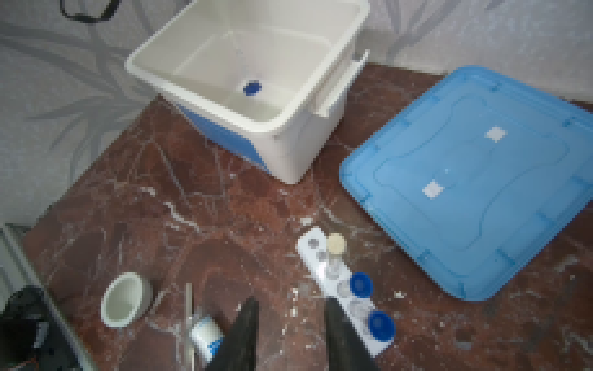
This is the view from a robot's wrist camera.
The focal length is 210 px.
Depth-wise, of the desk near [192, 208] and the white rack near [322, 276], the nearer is the white rack.
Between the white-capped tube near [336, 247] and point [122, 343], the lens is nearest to the white-capped tube near [336, 247].
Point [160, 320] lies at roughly 32.6 cm from the camera.
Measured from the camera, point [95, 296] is 36.7 cm away.
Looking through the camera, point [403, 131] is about 36.9 cm away.
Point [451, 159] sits 33.0 cm from the camera.
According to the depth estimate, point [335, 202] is 34.8 cm from the camera.
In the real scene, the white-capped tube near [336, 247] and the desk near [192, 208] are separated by 32.8 cm, point to point.
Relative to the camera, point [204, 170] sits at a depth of 43.6 cm.
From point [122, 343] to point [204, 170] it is 29.4 cm.
